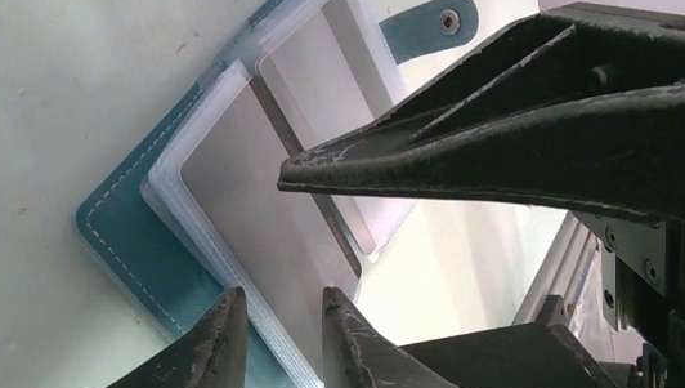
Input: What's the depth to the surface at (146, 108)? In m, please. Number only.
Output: 0.151
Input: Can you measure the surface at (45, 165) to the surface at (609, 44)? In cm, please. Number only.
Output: 12.7
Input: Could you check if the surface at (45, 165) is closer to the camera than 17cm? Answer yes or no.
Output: yes
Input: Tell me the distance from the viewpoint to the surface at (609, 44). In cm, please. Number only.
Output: 12.1
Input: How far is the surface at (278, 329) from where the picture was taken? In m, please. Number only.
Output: 0.171
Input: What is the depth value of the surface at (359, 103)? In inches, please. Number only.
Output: 8.3
